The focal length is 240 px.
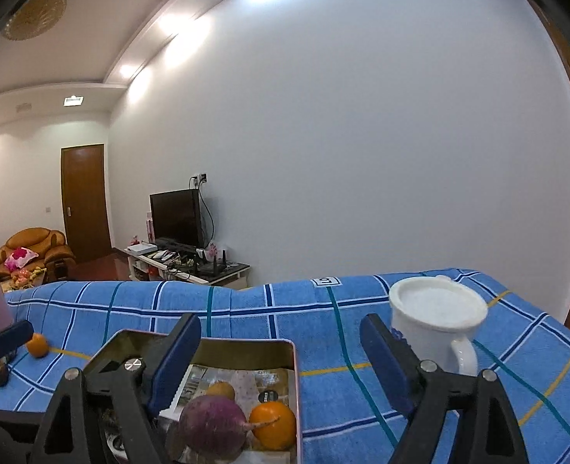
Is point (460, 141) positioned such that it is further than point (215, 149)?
No

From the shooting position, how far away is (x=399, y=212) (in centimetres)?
104.2

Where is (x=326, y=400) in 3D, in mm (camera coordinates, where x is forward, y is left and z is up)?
(180, -40, -158)

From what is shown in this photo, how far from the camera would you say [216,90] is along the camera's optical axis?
1.581 meters

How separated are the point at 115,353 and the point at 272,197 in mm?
1305

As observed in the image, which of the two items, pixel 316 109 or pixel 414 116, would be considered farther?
pixel 316 109

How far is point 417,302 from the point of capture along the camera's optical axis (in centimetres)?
18.5

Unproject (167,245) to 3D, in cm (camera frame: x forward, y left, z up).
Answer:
(198.3, 107.2, -10.7)

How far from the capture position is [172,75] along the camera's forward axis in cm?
190.6

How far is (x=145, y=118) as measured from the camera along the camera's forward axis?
90.42 inches

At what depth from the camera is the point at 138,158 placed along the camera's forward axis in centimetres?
249.2

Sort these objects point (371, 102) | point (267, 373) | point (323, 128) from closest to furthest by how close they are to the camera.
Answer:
point (267, 373), point (371, 102), point (323, 128)

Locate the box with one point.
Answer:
(294, 376)

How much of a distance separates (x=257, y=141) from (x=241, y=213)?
1.646 ft

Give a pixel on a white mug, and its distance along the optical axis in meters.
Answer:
(437, 318), 0.150 meters

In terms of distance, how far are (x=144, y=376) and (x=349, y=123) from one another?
1.269 m

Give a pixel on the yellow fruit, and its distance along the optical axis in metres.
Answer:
[220, 390], 0.168 metres

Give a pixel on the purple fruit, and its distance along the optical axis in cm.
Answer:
[215, 427], 11.2 cm

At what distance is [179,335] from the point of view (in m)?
0.089

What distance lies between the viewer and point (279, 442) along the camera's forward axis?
4.73 inches

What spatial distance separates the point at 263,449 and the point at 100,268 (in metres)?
4.016
